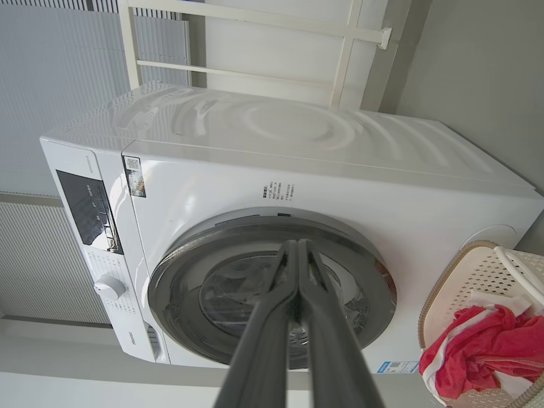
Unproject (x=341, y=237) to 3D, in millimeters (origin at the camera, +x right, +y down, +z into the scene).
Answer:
(107, 53, 427)

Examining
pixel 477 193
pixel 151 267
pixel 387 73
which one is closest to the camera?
pixel 477 193

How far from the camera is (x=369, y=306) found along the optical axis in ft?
1.72

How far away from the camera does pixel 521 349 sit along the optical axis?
1.196 ft

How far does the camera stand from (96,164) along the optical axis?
43.4 centimetres

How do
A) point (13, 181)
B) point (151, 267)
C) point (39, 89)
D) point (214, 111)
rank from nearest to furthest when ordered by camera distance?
point (151, 267) < point (214, 111) < point (39, 89) < point (13, 181)

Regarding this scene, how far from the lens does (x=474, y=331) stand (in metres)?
0.41

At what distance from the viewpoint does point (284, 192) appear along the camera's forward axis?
44.2 cm

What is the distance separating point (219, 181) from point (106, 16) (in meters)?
1.36

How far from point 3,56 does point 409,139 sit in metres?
1.87

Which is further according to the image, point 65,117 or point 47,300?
point 47,300

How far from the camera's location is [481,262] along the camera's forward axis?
476 millimetres

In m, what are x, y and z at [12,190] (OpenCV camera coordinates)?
(-1.624, -0.082, 1.786)

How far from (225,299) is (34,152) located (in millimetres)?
1702

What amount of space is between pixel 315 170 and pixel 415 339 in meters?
0.53

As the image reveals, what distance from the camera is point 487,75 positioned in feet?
2.16

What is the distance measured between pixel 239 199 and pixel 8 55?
170.0 centimetres

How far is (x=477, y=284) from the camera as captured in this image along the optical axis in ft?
1.67

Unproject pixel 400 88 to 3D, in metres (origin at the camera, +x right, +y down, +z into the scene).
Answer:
(0.510, -0.460, 1.113)

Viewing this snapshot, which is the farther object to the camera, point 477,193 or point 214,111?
point 214,111

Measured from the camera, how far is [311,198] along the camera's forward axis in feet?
1.46

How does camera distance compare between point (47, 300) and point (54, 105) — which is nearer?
point (54, 105)

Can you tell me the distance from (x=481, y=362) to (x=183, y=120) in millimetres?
662
